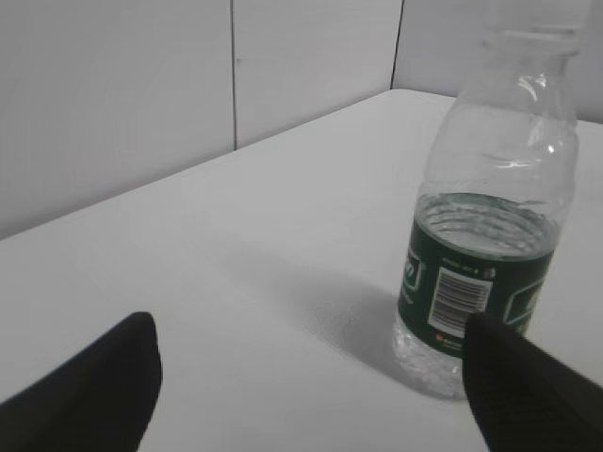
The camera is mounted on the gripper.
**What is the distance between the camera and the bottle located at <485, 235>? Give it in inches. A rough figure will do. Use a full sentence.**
The bottle located at <485, 235> lies at roughly 8 in from the camera.

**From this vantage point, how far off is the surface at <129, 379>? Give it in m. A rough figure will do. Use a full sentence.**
The camera sees the surface at <129, 379> at a depth of 0.10 m.

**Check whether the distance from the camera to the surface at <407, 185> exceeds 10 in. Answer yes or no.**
Yes

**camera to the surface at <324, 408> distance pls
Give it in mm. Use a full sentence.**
The camera sees the surface at <324, 408> at a depth of 208 mm.

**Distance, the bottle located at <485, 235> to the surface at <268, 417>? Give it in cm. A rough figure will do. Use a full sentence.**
The 3D distance between the bottle located at <485, 235> and the surface at <268, 417> comes to 12 cm.

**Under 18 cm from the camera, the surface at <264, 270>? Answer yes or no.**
No

